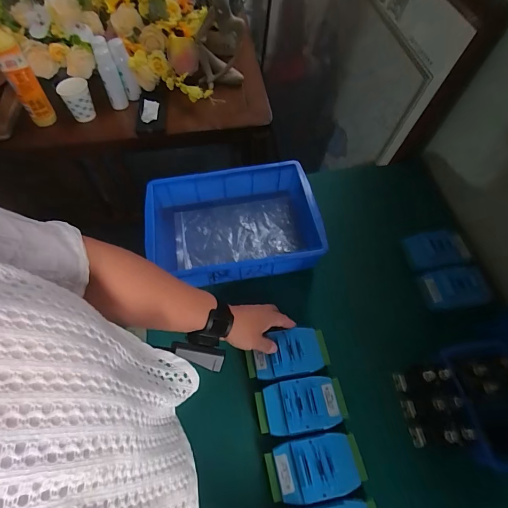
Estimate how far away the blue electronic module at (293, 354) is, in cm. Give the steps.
Edges: (246, 361), (326, 347)
Real size ≈ 12.3 cm
Apparent size = √((326 - 246)² + (361 - 347)²) = 81 px
Focal length ≈ 330 px
Depth = focal length · real size / apparent size = 330 · 12.3 / 81 = 50.1 cm
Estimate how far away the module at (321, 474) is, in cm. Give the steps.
Edges: (268, 479), (362, 459)
Real size ≈ 12.2 cm
Apparent size = √((362 - 268)² + (479 - 459)²) = 96 px
Depth = focal length · real size / apparent size = 330 · 12.2 / 96 = 41.9 cm
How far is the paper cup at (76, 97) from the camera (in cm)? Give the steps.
Edges: (64, 78), (93, 119)
Real size ≈ 12.6 cm
Apparent size = √((93 - 64)² + (119 - 78)²) = 50 px
Depth = focal length · real size / apparent size = 330 · 12.6 / 50 = 83.2 cm
